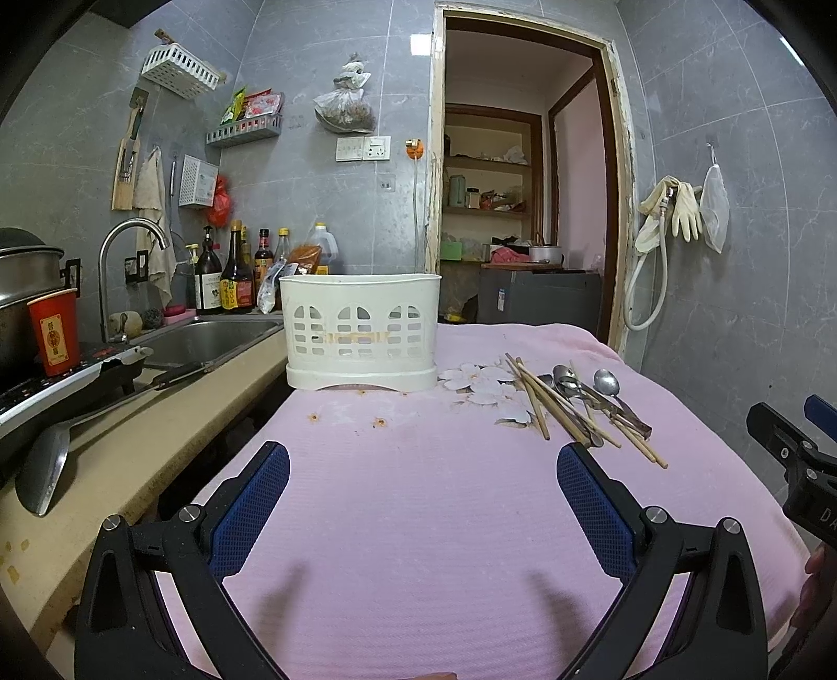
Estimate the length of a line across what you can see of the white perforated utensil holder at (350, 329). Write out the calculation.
Real size: about 17.1 cm
Opposite edges: (285, 332), (435, 332)
Size in pixels = 435 - 285 = 150 px
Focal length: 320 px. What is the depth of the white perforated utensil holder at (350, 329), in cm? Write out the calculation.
Distance = focal length * real size / size in pixels = 320 * 17.1 / 150 = 36.5 cm
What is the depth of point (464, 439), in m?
0.259
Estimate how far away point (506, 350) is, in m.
0.512
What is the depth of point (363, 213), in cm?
89.4
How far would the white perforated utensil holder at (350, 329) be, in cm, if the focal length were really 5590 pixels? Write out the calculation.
Distance = focal length * real size / size in pixels = 5590 * 17.1 / 150 = 637.3 cm
